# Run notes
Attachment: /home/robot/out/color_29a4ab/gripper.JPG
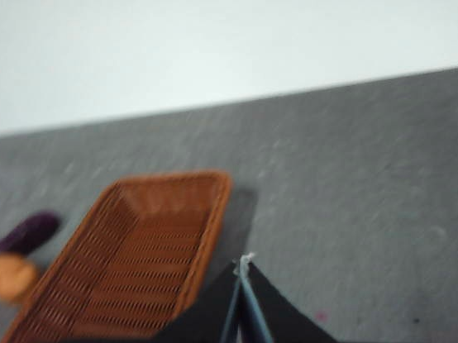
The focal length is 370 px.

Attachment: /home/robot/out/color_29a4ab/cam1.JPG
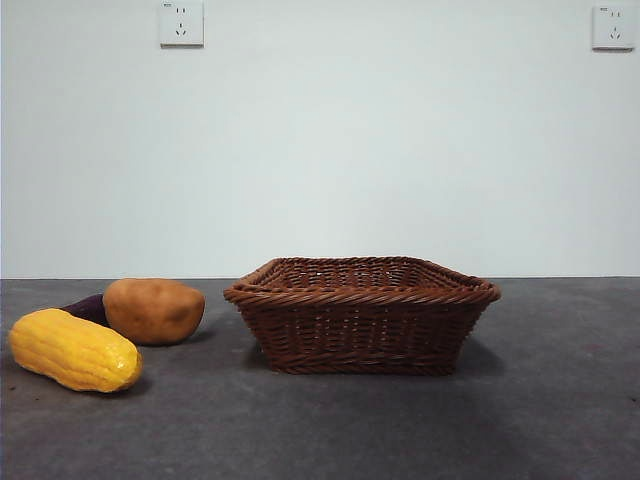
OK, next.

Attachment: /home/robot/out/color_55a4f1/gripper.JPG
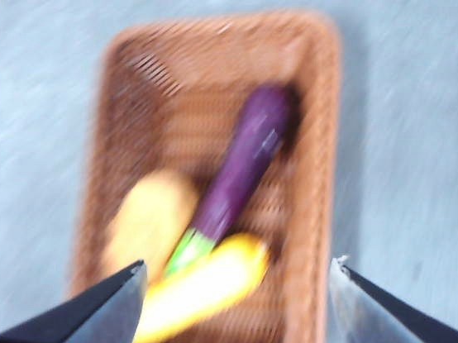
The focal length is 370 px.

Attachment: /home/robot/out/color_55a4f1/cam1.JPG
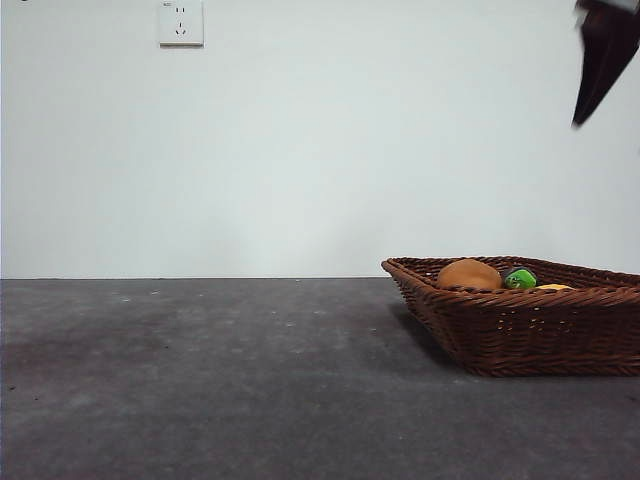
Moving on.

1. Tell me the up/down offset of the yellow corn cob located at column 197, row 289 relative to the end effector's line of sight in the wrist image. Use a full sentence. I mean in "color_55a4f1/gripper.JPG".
To bring the jaws onto the yellow corn cob located at column 197, row 289 vertically in the wrist view, the gripper should travel 3.5in down.
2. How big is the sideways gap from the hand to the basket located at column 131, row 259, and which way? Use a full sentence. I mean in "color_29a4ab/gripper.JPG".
The sideways correction needed to align the end effector with the basket located at column 131, row 259 is 5.9in to the left.
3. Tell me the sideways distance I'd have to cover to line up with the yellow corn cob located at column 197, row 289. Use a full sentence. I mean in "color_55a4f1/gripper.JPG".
The left/right displacement of the yellow corn cob located at column 197, row 289 relative to the tool tip is 1.3in to the left.
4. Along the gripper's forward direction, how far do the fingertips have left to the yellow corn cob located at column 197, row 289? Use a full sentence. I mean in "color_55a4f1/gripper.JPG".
Projected onto the approach axis, the distance from the fingertips to the yellow corn cob located at column 197, row 289 comes to 4.5in.
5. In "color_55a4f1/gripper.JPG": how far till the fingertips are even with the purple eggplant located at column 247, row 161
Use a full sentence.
Projected onto the approach axis, the distance from the fingertips to the purple eggplant located at column 247, row 161 comes to 5.8in.
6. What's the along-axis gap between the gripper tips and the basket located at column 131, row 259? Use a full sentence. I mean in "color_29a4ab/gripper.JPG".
Moving straight along its axis, the tool tip reaches the level of the basket located at column 131, row 259 after 12.4in.
